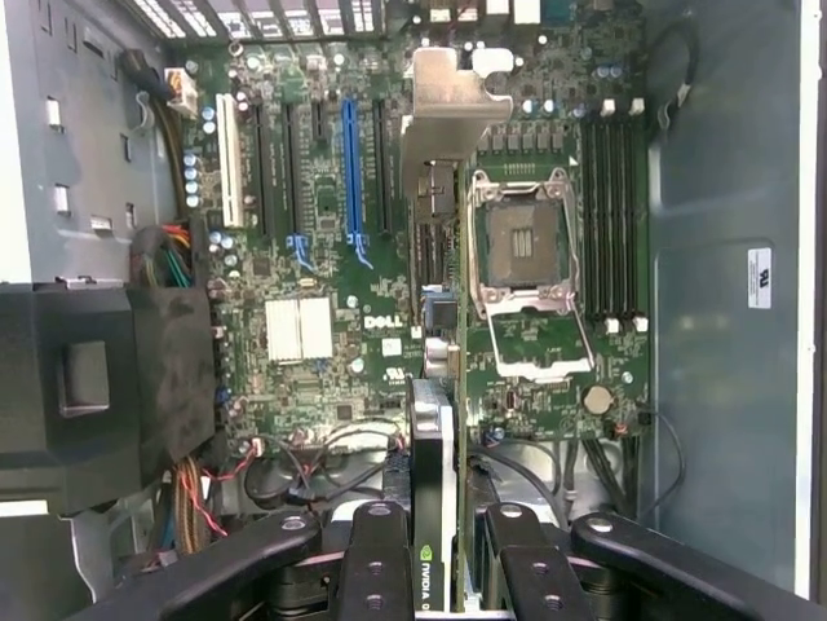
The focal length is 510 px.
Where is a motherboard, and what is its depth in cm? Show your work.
Location: (310, 324)
Opposite edges: (206, 235), (646, 216)
Span in pixels = √((646 − 206)² + (235 − 216)²) = 440 px
True span ≈ 30.6 cm
Distance from the camera = focal length × true span / span in pixels = 510 × 30.6 / 440 = 35.5 cm
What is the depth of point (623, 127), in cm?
35.1
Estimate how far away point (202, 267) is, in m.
0.338
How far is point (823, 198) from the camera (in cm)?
21.3
